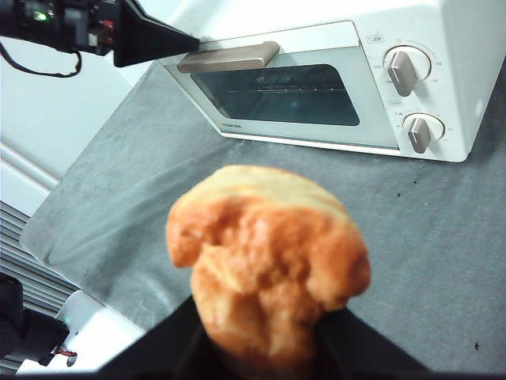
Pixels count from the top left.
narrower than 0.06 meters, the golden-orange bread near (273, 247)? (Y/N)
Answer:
Y.
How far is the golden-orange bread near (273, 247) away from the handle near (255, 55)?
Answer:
0.289 meters.
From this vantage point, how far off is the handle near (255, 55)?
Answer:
0.329 meters.
